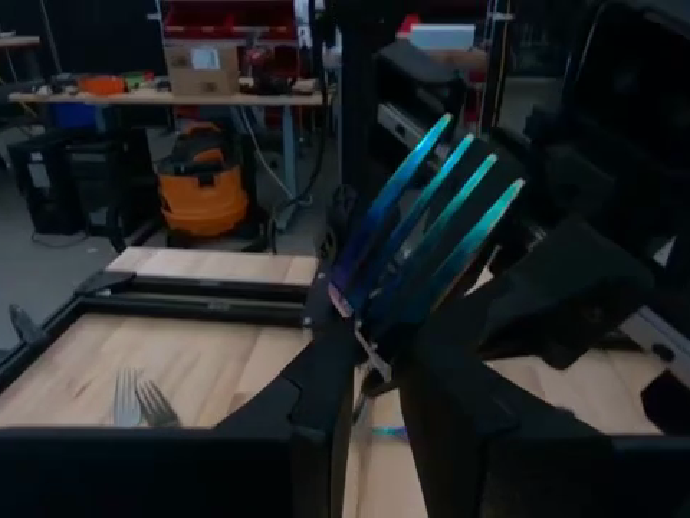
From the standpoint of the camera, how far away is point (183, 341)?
0.563 meters

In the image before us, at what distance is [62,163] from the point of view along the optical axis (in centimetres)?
255.1

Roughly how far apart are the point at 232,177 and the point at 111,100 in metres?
0.780

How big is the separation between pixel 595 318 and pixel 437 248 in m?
0.066

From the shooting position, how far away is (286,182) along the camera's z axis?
9.563 ft

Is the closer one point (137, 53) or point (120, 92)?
point (120, 92)

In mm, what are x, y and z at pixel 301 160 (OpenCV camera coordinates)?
(-321, -719, 3409)

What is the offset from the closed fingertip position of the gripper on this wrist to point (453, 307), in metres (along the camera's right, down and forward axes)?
(0.022, -0.006, 0.025)

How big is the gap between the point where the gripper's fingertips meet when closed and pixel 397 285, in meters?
0.015

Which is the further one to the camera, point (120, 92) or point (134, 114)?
point (134, 114)

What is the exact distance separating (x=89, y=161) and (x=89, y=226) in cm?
41.2

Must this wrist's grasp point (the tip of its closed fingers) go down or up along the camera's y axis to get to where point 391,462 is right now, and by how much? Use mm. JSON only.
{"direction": "down", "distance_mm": 162}

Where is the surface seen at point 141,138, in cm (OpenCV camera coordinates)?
(-124.8, -73.7, 284.1)

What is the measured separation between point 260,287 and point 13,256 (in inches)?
98.92

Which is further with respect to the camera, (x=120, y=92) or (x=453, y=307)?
(x=120, y=92)

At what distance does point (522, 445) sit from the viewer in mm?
54

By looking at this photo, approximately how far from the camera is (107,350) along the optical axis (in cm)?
54.6

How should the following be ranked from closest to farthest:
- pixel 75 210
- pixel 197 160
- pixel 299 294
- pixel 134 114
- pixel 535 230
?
pixel 535 230, pixel 299 294, pixel 197 160, pixel 75 210, pixel 134 114

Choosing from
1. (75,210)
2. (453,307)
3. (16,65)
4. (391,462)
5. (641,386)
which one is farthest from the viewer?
(16,65)

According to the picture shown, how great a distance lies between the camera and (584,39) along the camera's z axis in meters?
0.138

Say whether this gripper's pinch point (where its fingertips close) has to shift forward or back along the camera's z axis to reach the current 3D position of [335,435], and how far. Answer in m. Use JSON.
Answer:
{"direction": "back", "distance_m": 0.048}

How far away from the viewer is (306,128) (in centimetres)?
363.5

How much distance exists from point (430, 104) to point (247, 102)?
2.404m

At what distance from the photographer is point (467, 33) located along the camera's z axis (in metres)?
2.217

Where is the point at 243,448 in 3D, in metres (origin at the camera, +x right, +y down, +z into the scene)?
(-0.008, 0.014, 0.034)

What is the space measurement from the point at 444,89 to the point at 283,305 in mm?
461

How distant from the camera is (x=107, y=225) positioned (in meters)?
2.587
